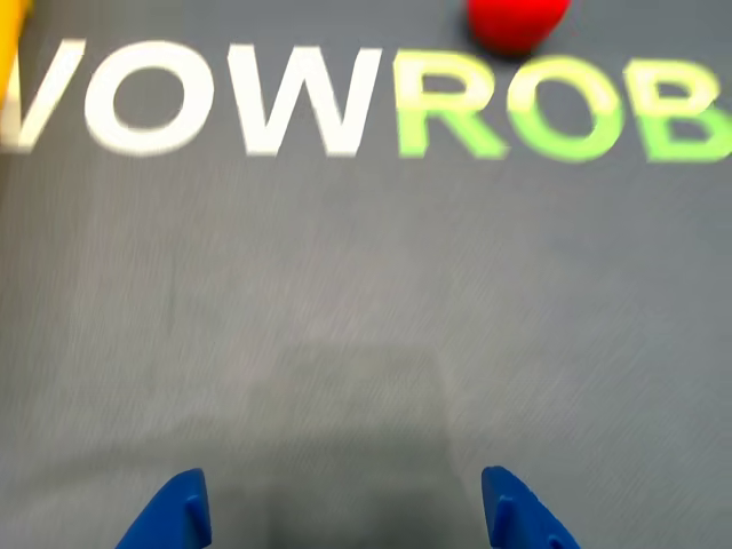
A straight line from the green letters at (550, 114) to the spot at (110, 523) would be 21.1 centimetres long.
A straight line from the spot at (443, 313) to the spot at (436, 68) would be 10.6 centimetres long.
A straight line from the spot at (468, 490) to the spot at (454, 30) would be 18.2 centimetres long.
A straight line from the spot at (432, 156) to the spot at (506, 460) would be 11.1 centimetres long.
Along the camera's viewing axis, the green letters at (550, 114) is 16.5 centimetres out.
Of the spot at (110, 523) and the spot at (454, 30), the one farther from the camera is the spot at (454, 30).
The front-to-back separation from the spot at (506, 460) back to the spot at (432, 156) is 3.1 centimetres.
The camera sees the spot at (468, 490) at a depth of 12.3 centimetres.
